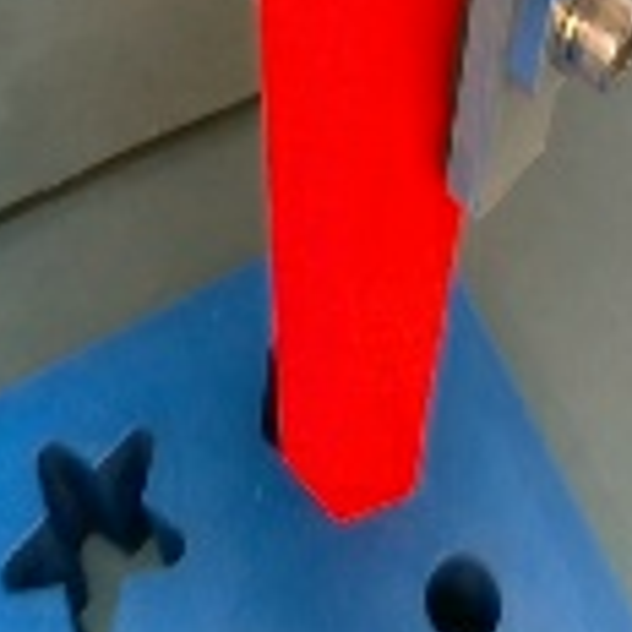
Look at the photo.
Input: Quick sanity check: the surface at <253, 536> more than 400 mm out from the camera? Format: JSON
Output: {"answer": false}
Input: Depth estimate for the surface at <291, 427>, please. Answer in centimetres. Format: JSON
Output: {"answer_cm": 20.2}
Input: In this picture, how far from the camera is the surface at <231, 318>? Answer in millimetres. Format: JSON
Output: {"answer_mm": 252}
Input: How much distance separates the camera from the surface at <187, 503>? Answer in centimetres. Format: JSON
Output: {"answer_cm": 22.9}
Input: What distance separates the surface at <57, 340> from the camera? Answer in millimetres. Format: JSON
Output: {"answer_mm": 308}
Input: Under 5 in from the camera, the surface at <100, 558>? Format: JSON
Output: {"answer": false}
